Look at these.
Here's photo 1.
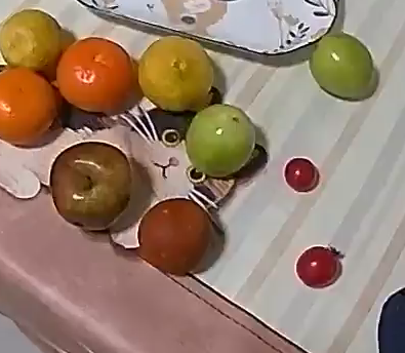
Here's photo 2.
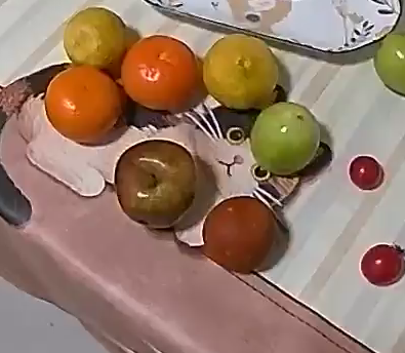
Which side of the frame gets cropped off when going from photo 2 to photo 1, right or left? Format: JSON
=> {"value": "left"}
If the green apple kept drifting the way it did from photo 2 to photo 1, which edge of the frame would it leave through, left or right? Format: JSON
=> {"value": "left"}
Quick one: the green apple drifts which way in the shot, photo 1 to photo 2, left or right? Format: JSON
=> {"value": "right"}
